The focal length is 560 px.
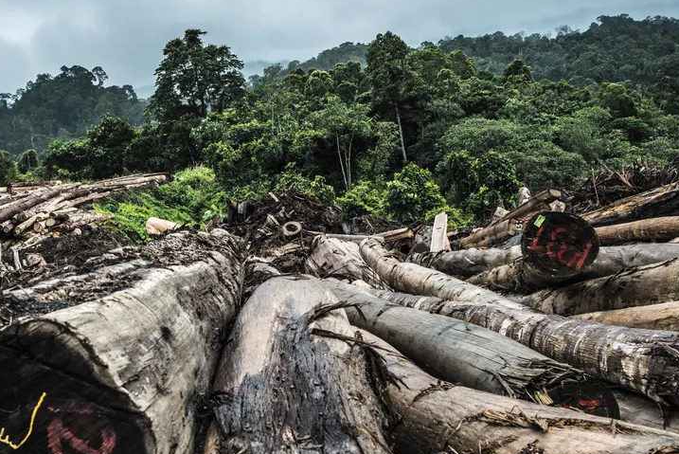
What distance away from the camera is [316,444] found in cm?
209

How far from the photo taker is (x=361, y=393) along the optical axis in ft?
8.93

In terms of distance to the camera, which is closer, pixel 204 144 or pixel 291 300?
pixel 291 300

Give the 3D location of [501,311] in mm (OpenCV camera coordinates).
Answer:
(1260, 718, 4700)

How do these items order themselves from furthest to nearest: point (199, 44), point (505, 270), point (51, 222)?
point (199, 44), point (51, 222), point (505, 270)

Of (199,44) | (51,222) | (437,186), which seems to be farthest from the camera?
(199,44)

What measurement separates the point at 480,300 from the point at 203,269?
2692mm

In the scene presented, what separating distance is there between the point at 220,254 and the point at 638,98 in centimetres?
4178

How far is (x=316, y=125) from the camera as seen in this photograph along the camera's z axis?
25756mm

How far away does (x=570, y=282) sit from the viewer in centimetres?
605

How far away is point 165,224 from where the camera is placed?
12.5 metres

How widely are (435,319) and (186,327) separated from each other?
210cm

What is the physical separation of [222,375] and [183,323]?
1.57ft

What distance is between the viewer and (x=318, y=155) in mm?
25057

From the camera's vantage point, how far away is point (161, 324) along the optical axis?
226 cm

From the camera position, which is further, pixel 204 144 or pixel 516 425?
pixel 204 144

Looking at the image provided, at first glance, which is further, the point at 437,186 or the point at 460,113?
the point at 460,113

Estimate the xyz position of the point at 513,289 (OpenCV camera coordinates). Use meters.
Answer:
(1.93, 0.78, 6.76)

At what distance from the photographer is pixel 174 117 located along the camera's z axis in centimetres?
3729

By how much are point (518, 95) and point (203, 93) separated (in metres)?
19.3

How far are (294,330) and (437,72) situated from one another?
115 feet

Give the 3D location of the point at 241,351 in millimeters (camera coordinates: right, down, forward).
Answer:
(-581, 723, 3130)

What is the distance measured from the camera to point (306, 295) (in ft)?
14.2
